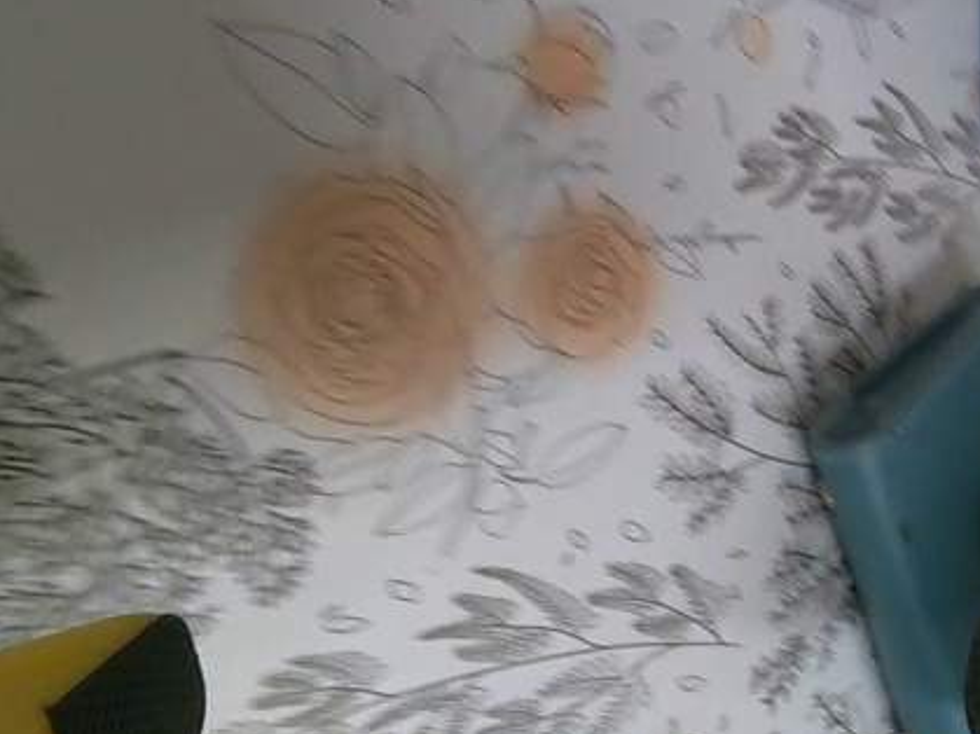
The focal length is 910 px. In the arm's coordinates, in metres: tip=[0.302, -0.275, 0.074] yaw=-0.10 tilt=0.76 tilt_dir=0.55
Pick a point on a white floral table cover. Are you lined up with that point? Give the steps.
White floral table cover: pixel (534, 634)
Spot straight below the gripper: (353, 537)
Offset right in the picture ≈ 0.034 m
Offset up in the picture ≈ -0.024 m
Picture right, in the arm's axes = (cos(yaw), sin(yaw)) = (cos(-0.10), sin(-0.10)) = (0.995, -0.100)
Picture up, in the arm's axes = (-sin(yaw), cos(yaw)) = (0.100, 0.995)
Move = offset right × picture right + offset up × picture up = 0.034 × (0.995, -0.100) + (-0.024) × (0.100, 0.995) = (0.031, -0.027) m
Target = tip + move = (0.302, -0.275) + (0.031, -0.027) = (0.333, -0.302) m
Length of the move = √(0.031² + (-0.027)²) = 0.041 m
Lined up (within 0.02 m)? 0.041 ≥ 0.02, so no
